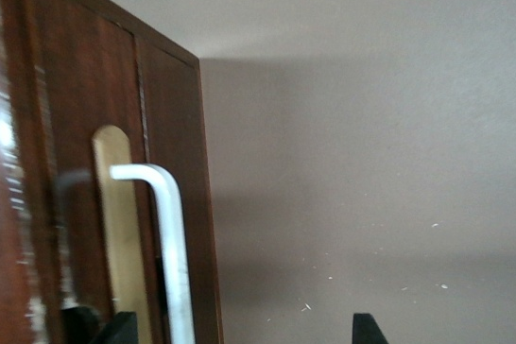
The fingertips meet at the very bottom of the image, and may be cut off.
- fingertip move to the handle @ (154,175): 48 millimetres left / 69 millimetres up / 31 millimetres forward
